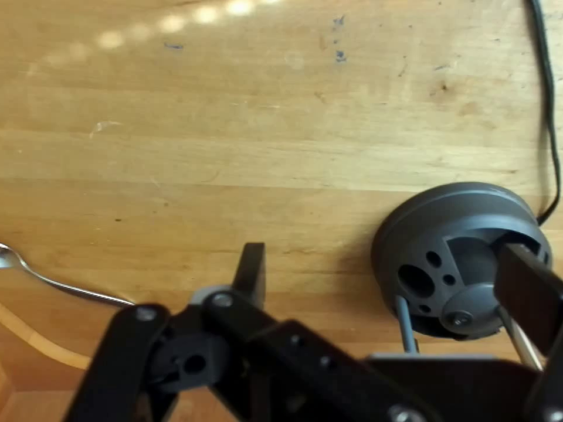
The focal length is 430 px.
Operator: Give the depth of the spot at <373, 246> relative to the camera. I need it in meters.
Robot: 0.449 meters
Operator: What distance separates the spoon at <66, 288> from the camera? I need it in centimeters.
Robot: 48.6 centimeters
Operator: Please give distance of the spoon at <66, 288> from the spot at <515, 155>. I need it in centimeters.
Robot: 48.4 centimeters
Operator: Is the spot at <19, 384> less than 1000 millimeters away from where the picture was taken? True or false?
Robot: true
